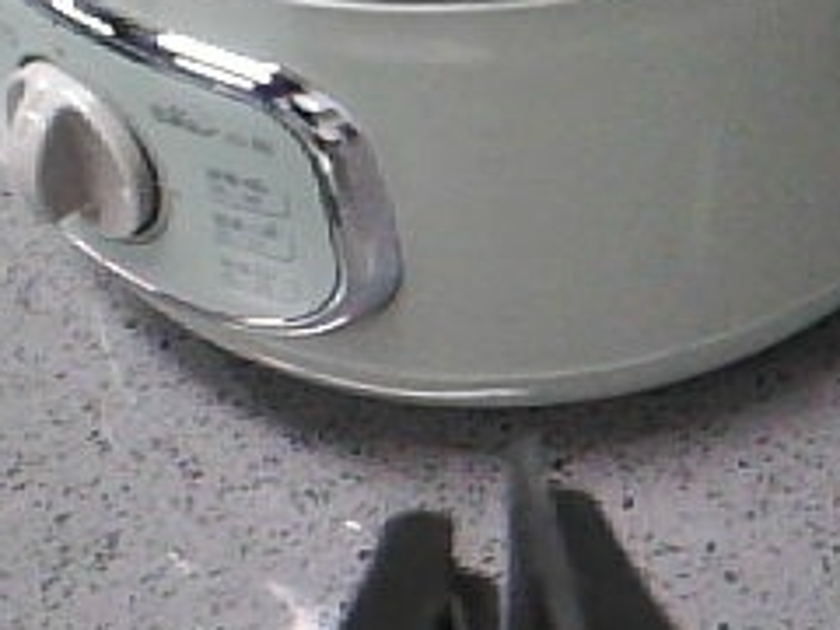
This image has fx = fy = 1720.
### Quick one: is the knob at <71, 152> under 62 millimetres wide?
yes

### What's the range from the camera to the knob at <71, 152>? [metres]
0.329 metres

